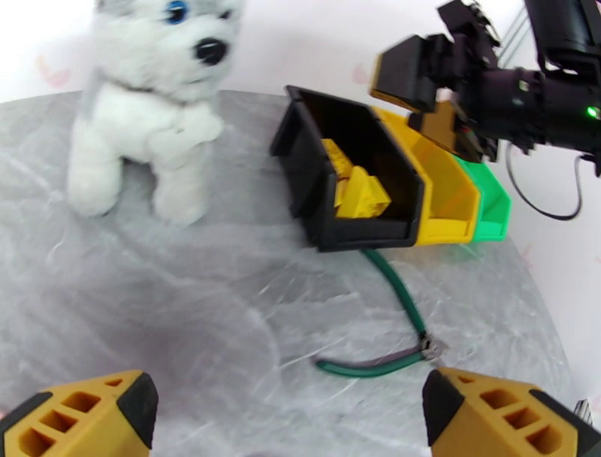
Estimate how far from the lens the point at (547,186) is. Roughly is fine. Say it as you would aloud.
forty-seven centimetres
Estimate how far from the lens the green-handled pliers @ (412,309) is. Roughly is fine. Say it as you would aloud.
twenty-nine centimetres
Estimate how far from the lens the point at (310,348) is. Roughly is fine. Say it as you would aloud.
twenty-four centimetres
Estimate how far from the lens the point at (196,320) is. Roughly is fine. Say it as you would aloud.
twenty-two centimetres
